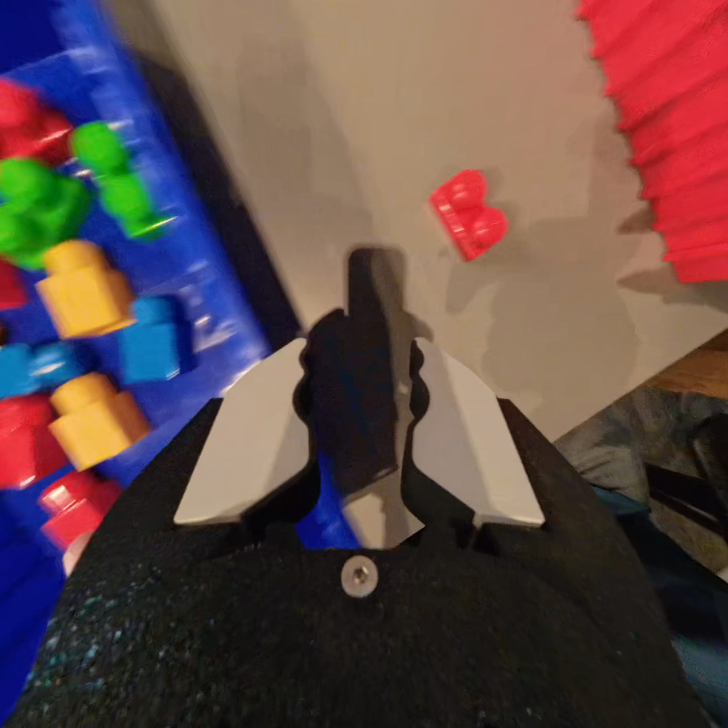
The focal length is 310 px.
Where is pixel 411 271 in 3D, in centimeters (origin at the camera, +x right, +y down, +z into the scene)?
(4.1, -8.1, 26.7)

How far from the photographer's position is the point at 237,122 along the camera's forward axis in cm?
23.3

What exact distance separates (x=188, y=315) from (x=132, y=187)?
89mm

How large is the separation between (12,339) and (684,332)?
59.3cm

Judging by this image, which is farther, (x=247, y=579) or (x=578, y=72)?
(x=578, y=72)

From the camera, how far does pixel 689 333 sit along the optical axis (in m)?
0.312

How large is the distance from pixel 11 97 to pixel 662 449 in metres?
1.932

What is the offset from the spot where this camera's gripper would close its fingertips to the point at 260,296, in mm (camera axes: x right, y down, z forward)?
(-85, -46, 110)

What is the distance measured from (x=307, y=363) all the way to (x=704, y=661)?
1.490 ft

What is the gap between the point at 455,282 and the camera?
0.898ft

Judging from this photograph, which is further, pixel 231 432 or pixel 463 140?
pixel 463 140

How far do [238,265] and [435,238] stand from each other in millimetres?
168

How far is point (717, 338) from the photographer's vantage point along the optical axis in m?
0.804

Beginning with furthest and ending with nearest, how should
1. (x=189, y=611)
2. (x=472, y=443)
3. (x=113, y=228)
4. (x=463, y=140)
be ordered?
1. (x=463, y=140)
2. (x=113, y=228)
3. (x=472, y=443)
4. (x=189, y=611)

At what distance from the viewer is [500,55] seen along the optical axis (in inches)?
9.92

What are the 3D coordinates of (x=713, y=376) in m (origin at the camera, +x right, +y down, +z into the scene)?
(0.934, 0.033, 0.816)

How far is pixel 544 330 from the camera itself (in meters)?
0.291

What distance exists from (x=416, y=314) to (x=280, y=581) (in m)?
0.246

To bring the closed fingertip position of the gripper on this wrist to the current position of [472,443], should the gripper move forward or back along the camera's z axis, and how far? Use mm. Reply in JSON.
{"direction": "back", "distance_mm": 66}

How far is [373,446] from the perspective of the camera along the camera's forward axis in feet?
0.933

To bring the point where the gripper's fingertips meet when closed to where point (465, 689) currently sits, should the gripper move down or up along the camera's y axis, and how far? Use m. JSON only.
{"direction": "down", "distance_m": 0.051}

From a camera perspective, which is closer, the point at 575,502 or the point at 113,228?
the point at 575,502

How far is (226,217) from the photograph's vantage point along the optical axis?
0.792ft

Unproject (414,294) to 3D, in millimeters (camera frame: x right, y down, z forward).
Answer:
(45, -62, 270)

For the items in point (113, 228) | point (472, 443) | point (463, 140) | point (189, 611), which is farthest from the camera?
point (463, 140)

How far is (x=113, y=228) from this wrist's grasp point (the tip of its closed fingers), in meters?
0.224

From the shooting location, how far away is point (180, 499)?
0.209 ft
